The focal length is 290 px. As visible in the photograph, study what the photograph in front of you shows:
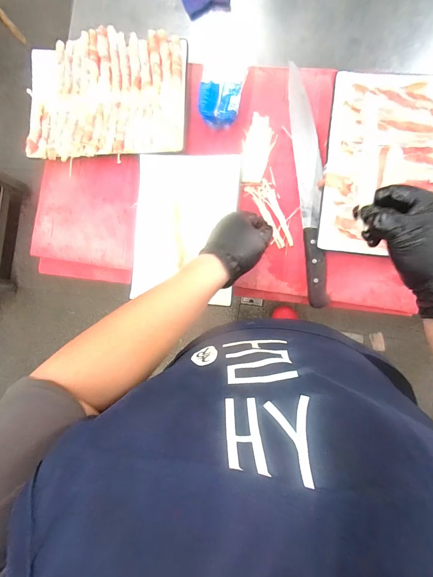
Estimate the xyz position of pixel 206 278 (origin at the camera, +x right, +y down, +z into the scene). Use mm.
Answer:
(-11, -12, 339)

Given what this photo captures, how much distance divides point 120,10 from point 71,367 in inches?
29.38

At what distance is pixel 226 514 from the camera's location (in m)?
0.167

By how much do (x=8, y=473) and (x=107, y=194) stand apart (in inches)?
18.35

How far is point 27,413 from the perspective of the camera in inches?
9.70

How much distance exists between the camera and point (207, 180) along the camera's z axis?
0.512 m

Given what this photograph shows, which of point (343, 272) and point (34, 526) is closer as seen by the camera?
point (34, 526)

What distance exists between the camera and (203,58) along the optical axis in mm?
570

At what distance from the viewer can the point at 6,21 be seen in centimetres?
122.8

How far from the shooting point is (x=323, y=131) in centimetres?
48.4

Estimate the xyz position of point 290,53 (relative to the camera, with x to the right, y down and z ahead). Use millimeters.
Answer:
(141, -448, 548)

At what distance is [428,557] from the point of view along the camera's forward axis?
0.151m

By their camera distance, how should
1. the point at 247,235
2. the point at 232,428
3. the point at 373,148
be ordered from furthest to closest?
the point at 373,148, the point at 247,235, the point at 232,428

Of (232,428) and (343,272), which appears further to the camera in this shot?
(343,272)

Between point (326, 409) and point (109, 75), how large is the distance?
628 millimetres

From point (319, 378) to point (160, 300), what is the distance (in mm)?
185

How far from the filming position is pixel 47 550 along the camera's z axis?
141 mm

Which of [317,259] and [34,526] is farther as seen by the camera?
[317,259]

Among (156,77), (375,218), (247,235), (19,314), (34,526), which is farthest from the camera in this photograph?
(19,314)

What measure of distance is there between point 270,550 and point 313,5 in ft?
2.631

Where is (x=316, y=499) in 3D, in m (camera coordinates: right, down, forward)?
(0.064, 0.135, 0.184)

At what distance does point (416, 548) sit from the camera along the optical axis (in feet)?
0.509

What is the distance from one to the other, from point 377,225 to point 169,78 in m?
0.444
